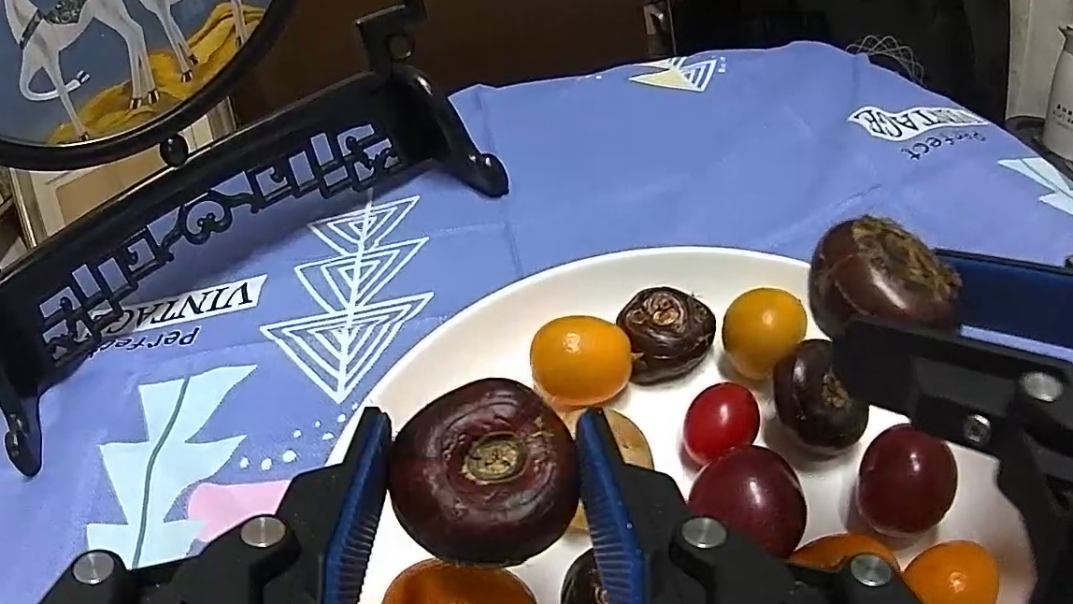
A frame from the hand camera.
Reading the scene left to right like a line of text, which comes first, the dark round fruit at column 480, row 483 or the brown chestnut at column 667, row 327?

the dark round fruit

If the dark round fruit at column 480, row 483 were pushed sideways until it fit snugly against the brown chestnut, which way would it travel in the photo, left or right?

right

